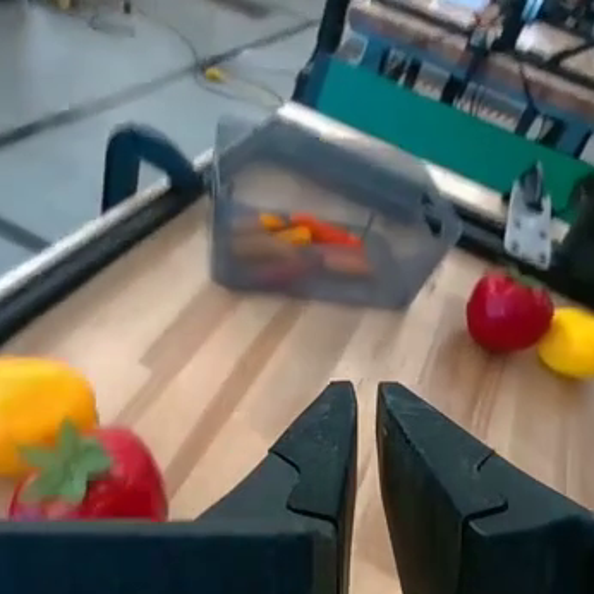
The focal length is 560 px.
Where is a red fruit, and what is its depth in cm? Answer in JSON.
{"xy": [509, 309], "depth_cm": 43.8}
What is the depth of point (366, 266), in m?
0.436
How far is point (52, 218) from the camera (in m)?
1.789
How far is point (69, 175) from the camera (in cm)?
200.2
